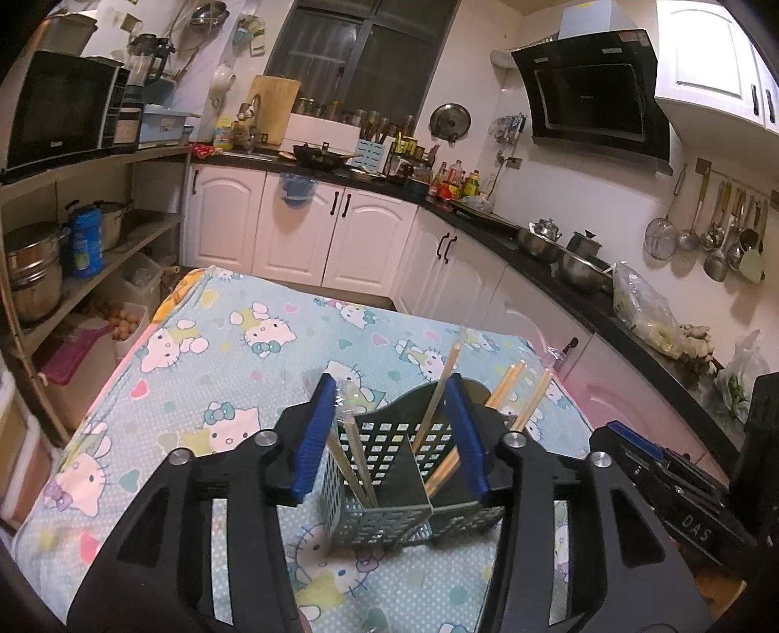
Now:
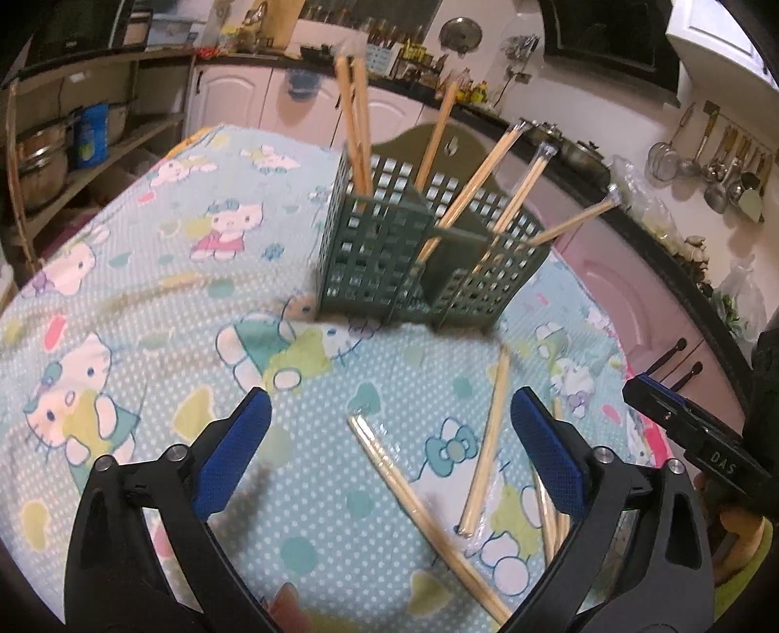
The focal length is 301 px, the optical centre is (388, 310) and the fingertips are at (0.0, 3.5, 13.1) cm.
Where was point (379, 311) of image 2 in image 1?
[383, 544]
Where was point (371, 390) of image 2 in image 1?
[379, 614]
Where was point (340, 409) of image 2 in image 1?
[354, 630]
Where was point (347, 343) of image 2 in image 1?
[356, 579]
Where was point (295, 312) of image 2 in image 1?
[307, 552]
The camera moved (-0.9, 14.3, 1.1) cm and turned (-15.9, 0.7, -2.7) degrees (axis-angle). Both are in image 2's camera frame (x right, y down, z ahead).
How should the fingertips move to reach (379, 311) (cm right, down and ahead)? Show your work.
Match in image 1: (383, 544)
Lens distortion: too large to triangulate
Depth by eye ~ 24.7 cm
Right of the camera = (x - centre x) * depth / focal length = (379 - 388) * 24.7 / 301 = -0.7 cm
Down from the camera = (y - centre y) * depth / focal length = (311 - 310) * 24.7 / 301 = 0.1 cm
From the fingertips = (right, down, depth) - fingertips = (-0.7, 0.1, 24.7) - (0.0, 3.5, 13.1) = (-0.7, -3.4, 11.6) cm
Between the fingers? no
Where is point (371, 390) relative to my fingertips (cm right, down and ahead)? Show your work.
Match in image 1: (379, 614)
Lens distortion: too large to triangulate
Depth by eye ~ 20.1 cm
Right of the camera = (x - centre x) * depth / focal length = (371 - 388) * 20.1 / 301 = -1.1 cm
Down from the camera = (y - centre y) * depth / focal length = (390 - 310) * 20.1 / 301 = 5.3 cm
From the fingertips = (right, down, depth) - fingertips = (-1.1, 5.3, 20.1) - (0.0, 3.5, 13.1) = (-1.1, 1.8, 7.0) cm
Between the fingers? no
